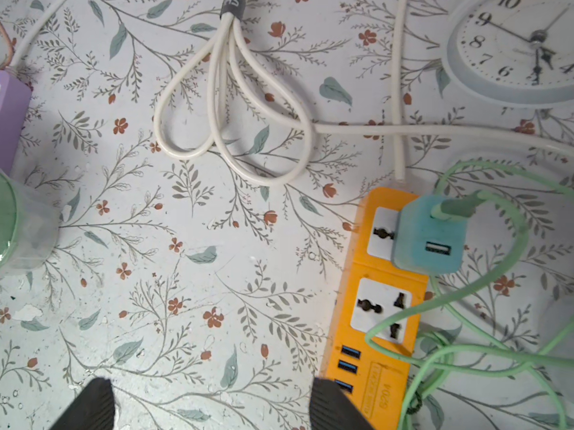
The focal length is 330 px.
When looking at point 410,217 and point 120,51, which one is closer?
point 410,217

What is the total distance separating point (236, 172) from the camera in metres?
0.28

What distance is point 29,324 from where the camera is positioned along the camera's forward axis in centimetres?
27.0

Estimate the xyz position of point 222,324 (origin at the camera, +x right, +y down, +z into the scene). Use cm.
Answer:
(-5.6, 8.7, 27.4)

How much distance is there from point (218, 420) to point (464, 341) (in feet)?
0.64

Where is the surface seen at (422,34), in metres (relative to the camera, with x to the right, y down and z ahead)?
(0.111, -0.146, 0.318)

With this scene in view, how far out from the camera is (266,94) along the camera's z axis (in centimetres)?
30.8

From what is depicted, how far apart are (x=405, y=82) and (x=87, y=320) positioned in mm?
345

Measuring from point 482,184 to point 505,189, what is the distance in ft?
0.05

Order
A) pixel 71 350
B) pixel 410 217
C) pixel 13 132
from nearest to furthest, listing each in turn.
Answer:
1. pixel 410 217
2. pixel 71 350
3. pixel 13 132

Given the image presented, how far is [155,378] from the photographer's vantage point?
0.27m

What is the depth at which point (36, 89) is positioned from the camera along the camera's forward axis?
31.0 cm

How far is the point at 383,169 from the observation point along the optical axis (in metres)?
0.30

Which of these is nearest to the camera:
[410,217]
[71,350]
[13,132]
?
[410,217]

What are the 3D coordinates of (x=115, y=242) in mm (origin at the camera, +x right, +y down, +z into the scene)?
(-163, 24, 284)

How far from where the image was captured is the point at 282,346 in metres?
0.27

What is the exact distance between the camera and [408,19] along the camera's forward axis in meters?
0.32

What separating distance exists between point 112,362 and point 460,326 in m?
0.28

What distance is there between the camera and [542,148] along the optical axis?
29.5 centimetres

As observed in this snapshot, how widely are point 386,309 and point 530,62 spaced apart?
0.18 meters

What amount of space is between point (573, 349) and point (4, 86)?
0.49 metres

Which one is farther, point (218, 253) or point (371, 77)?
point (371, 77)
